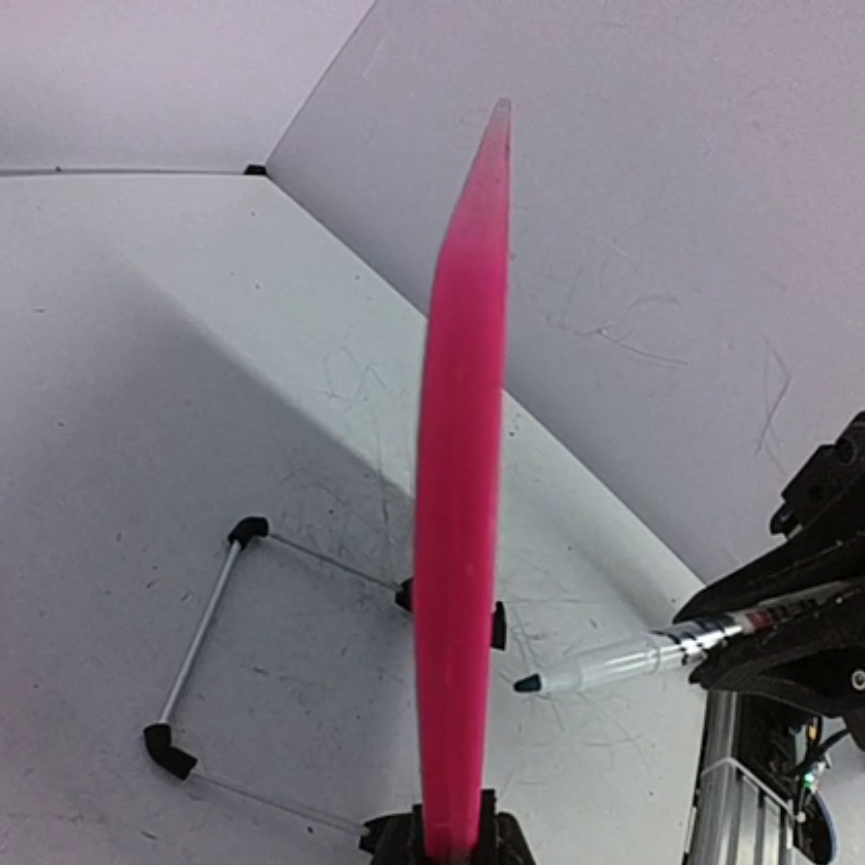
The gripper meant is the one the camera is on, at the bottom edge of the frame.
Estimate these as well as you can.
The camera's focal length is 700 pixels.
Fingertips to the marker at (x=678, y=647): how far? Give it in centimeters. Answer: Around 7.9 centimetres, I'd say.
